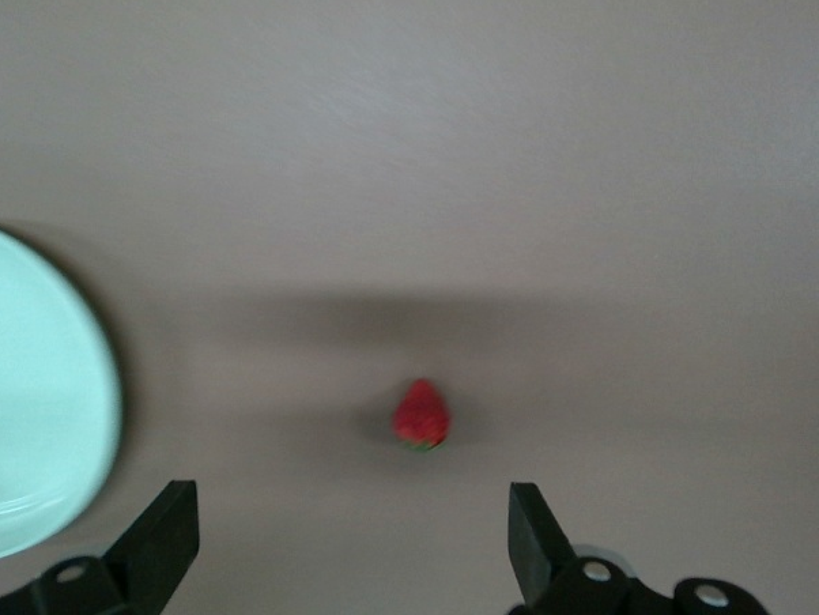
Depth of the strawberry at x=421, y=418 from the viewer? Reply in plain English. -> It's about 11.1 in away.
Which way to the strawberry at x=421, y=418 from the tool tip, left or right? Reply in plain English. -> Confirmed: right.
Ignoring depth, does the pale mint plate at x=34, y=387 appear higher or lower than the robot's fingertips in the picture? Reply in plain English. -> In the picture, the pale mint plate at x=34, y=387 appears higher than the robot's fingertips.
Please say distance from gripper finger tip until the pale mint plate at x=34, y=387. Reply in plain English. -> Roughly 9.1 in.
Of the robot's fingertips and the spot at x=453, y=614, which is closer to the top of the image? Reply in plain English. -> The robot's fingertips are nearer the top of the image than the spot at x=453, y=614.
